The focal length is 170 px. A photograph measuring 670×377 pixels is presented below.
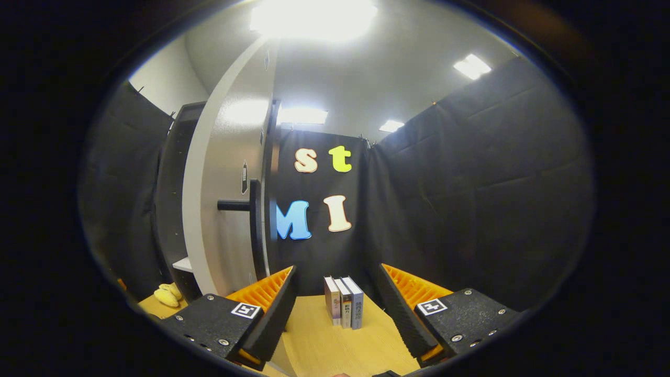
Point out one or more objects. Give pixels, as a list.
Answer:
- wooden tabletop [324,348]
- yellow soft toy [166,296]
- open cabinet door [227,196]

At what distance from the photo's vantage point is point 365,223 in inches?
47.69

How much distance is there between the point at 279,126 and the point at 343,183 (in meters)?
0.903

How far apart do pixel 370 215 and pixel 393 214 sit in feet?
0.600

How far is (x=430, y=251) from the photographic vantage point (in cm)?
73.2

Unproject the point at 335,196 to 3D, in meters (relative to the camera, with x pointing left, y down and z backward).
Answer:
(-0.006, 0.038, -1.259)

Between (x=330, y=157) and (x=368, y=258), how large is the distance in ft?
3.177

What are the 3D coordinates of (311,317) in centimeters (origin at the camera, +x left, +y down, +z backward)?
(10.1, 60.3, -51.8)

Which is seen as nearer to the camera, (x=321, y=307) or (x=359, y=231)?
(x=321, y=307)

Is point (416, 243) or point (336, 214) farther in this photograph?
point (336, 214)

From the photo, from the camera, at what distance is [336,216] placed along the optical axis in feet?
3.924

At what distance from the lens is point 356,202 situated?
1280mm

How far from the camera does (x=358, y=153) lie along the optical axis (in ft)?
4.928

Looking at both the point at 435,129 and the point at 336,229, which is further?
the point at 336,229

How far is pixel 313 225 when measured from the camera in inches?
44.26

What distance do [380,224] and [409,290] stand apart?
1093 millimetres

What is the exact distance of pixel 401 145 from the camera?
1073 millimetres

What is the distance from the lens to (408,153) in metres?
0.997
